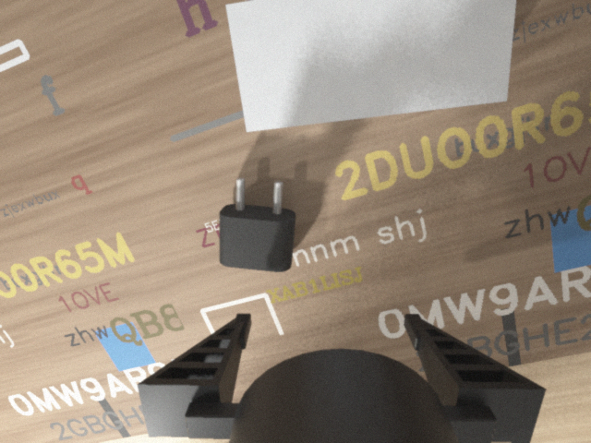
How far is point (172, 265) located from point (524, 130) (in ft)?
0.649

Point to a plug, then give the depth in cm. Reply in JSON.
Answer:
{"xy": [257, 233], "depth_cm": 16.4}

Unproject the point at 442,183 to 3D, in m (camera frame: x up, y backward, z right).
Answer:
(0.019, -0.169, 0.075)

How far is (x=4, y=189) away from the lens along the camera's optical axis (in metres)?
0.187

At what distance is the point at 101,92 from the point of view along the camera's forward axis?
0.165 meters

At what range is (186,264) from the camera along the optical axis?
0.643ft

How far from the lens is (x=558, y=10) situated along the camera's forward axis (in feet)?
0.459

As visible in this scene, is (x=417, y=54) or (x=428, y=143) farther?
(x=428, y=143)

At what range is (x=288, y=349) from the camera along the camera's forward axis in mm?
213

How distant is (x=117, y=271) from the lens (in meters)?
0.201

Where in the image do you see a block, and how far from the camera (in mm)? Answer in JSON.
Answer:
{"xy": [367, 57], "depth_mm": 116}

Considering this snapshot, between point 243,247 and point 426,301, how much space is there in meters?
0.111

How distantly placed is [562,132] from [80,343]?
1.000 feet

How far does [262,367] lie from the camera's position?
220 millimetres

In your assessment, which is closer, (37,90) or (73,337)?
(37,90)

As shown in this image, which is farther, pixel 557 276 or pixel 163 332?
pixel 163 332

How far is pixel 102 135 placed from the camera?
172 mm

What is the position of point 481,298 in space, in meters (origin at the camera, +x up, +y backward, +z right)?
(-0.044, -0.190, 0.106)

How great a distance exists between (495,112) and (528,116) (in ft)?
0.051
